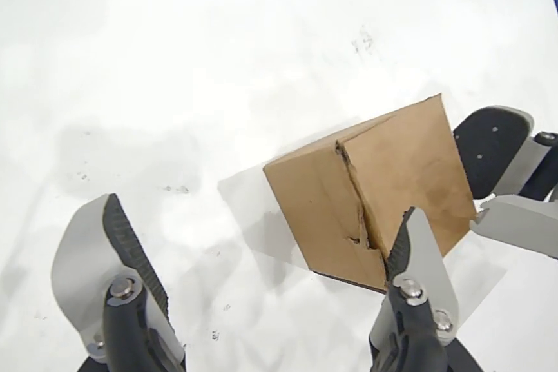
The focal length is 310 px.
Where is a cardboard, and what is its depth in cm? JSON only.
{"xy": [343, 191], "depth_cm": 14.9}
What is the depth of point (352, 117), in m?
0.241
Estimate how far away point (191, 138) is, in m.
0.184
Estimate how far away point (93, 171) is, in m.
0.160
